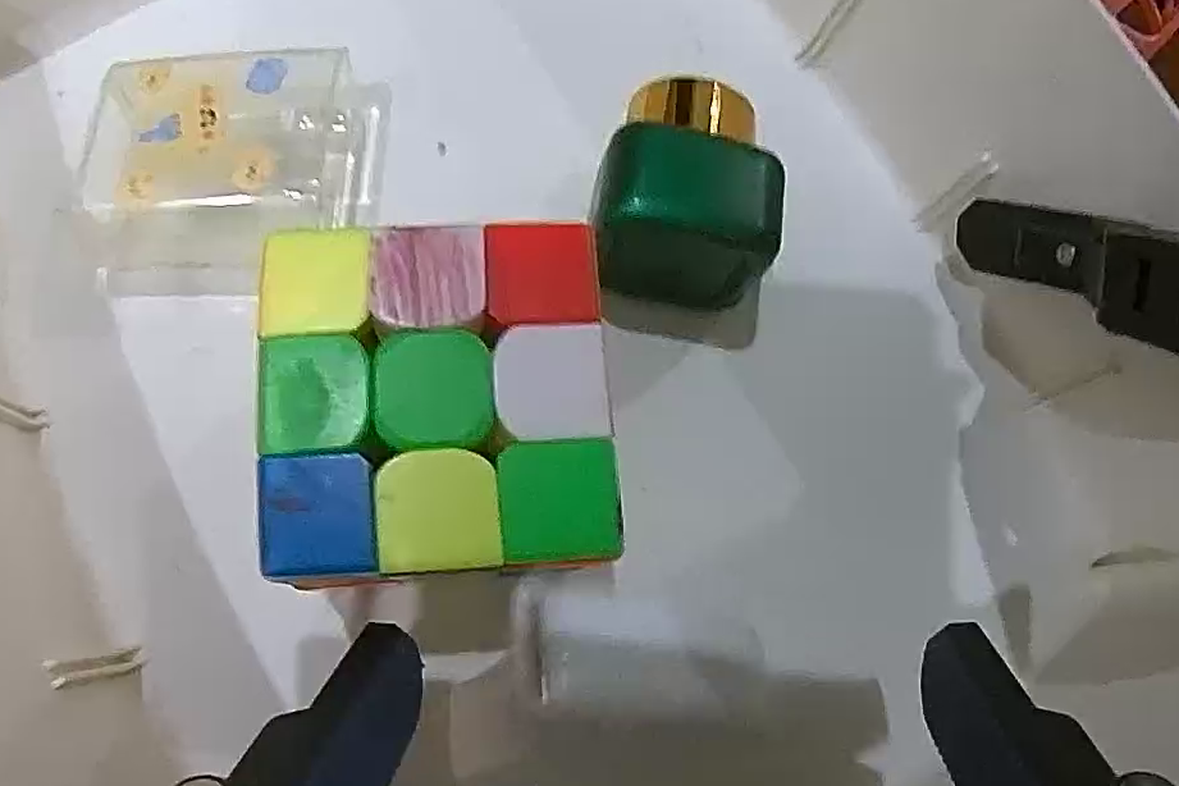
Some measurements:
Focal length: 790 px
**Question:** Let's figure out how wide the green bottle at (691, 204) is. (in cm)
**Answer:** ~3.8 cm

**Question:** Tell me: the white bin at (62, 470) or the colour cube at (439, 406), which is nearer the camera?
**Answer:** the colour cube

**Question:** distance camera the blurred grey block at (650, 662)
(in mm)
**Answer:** ~165 mm

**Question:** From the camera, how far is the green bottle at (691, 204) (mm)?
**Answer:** ~148 mm

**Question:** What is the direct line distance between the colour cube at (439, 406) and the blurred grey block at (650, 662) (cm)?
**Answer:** ~8.2 cm

